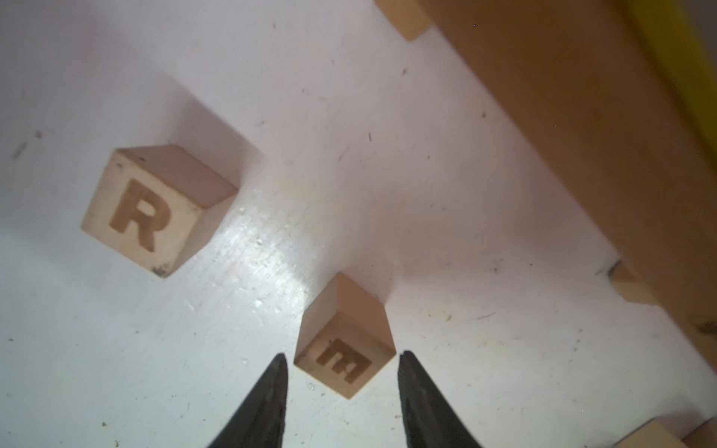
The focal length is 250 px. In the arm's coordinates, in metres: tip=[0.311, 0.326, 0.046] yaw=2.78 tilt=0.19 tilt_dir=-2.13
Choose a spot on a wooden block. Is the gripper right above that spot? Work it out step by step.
Wooden block: pixel (344, 347)
Going straight down, the gripper lands at: (349, 362)
Gap right in the image ≈ -0.002 m
Gap up in the image ≈ 0.007 m
Image right, in the arm's axes = (cos(yaw), sin(yaw)) = (cos(2.78), sin(2.78)) = (-0.935, 0.354)
Image up, in the arm's axes = (-sin(yaw), cos(yaw)) = (-0.354, -0.935)
Move = gap right · image right + gap up · image up = -0.002 · (-0.935, 0.354) + 0.007 · (-0.354, -0.935) = (-0.001, -0.007) m
Target = tip + move = (0.311, 0.326) + (-0.001, -0.007) = (0.310, 0.319) m
Length of the move = √((-0.001)² + (-0.007)²) = 0.007 m
Lined up (within 0.02 m)? 0.007 < 0.02, so yes
